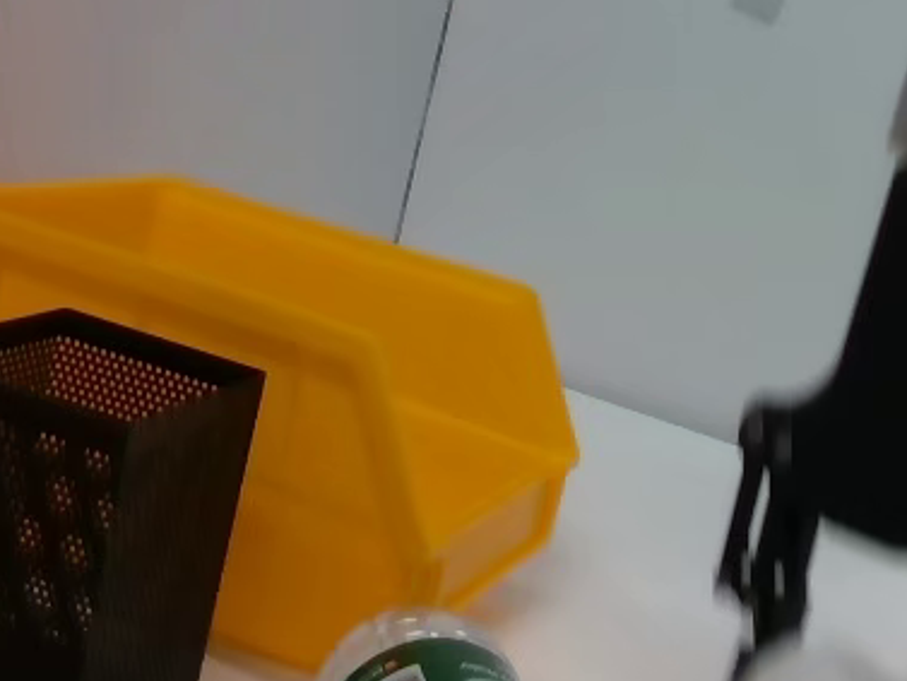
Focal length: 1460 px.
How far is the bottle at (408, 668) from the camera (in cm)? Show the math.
Physical span ≈ 5.3 cm
Edge pixels: (323, 668), (513, 668)
Span in pixels = 513 - 323 = 190 px
Depth = focal length · physical span / span in pixels = 1460 · 5.3 / 190 = 40.7 cm
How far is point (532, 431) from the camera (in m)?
0.586
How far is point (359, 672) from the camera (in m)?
0.397
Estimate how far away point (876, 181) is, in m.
0.872
